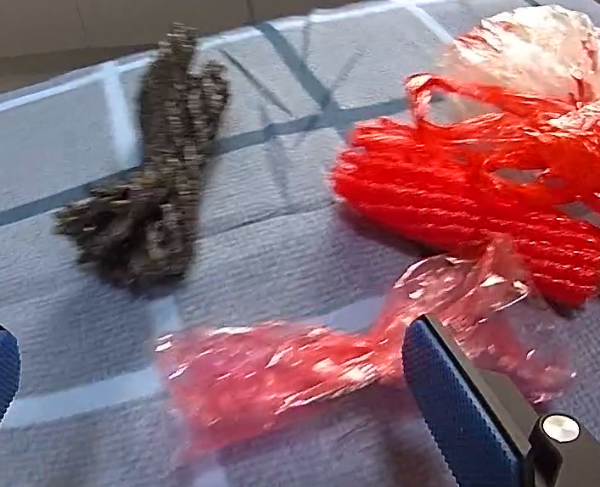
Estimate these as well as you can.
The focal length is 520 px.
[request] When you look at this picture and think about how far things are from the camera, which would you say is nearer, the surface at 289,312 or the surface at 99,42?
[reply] surface at 289,312
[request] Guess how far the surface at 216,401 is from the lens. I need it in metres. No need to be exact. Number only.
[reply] 0.13
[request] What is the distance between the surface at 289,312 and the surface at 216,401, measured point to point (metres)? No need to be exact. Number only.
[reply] 0.06
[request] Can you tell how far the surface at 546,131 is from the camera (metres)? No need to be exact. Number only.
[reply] 0.16
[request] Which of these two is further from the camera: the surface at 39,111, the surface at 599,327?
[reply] surface at 39,111
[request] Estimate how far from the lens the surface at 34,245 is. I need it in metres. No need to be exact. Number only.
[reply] 0.21
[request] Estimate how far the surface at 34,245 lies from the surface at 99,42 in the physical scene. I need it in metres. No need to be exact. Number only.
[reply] 1.16
